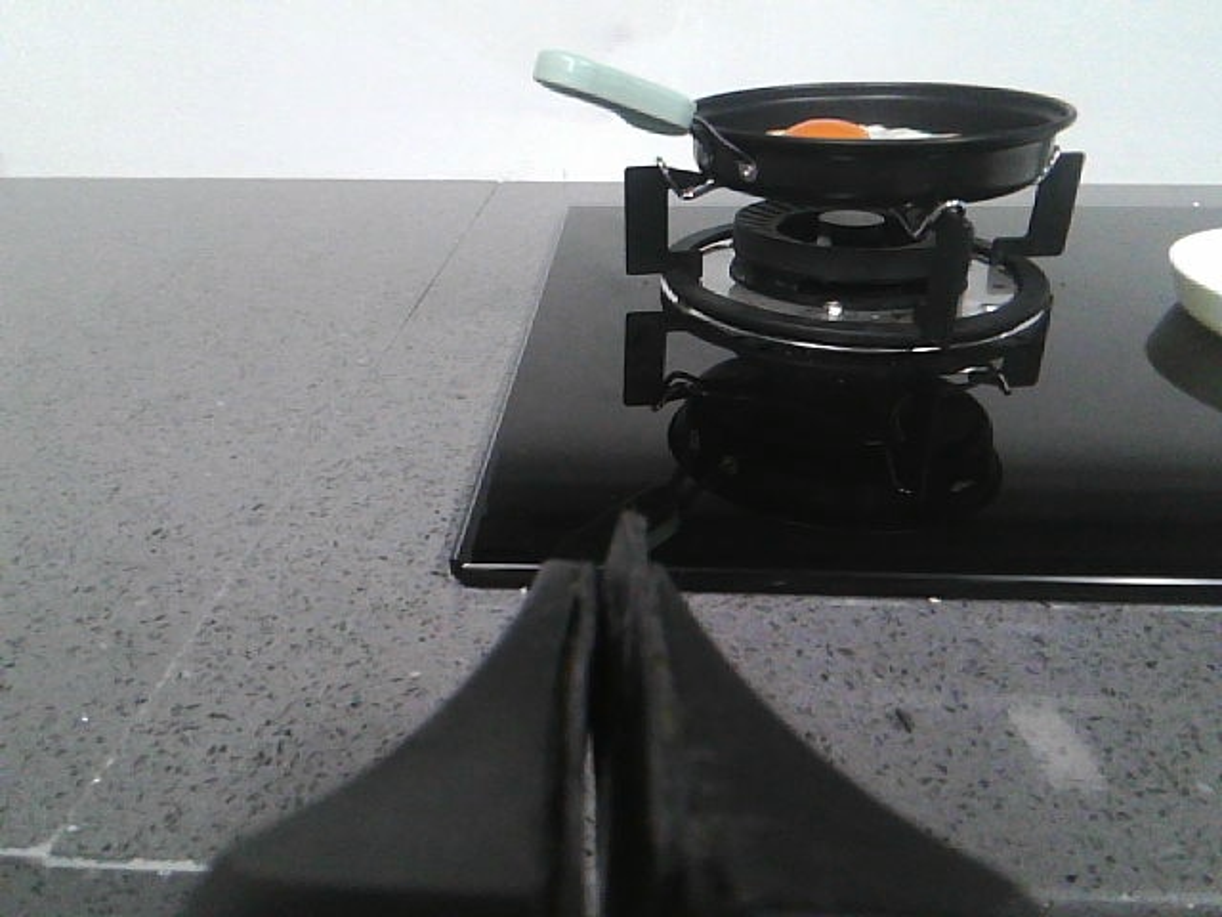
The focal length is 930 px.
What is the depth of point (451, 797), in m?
0.07
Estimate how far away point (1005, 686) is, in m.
0.21
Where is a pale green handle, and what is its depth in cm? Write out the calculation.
Position in the image: (611, 83)
Edge pixels: (536, 63), (691, 122)
Size in pixels = √((691 - 536)² + (122 - 63)²) = 166 px
Actual size ≈ 6.2 cm
Distance = focal length · actual size / size in pixels = 930 · 6.2 / 166 = 34.7 cm
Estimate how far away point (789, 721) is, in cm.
20.1
